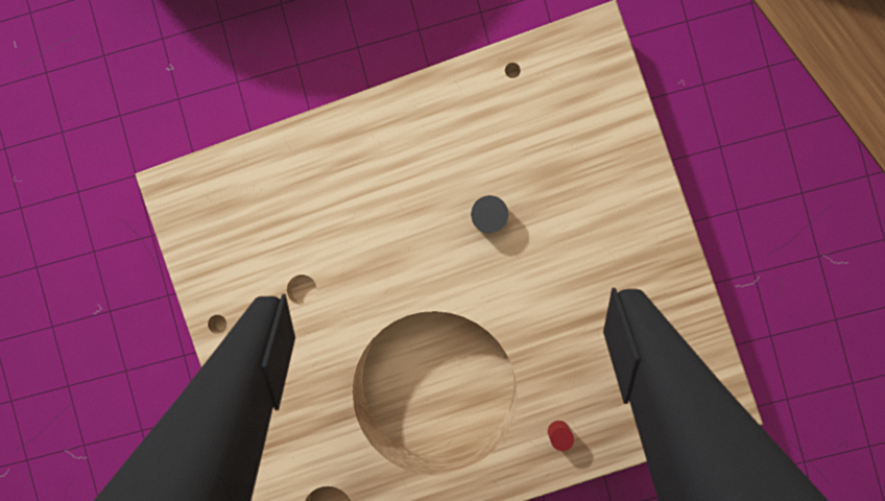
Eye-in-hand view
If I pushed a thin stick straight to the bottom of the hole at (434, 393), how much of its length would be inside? approximately 1.7 cm
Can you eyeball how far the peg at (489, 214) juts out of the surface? approximately 0.7 cm
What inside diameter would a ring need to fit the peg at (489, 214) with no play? approximately 1.0 cm
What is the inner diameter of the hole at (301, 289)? approximately 0.9 cm
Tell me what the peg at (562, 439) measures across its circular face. approximately 0.7 cm
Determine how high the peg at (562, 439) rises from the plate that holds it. approximately 0.7 cm
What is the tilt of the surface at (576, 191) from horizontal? approximately 0°
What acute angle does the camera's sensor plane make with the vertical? approximately 87°
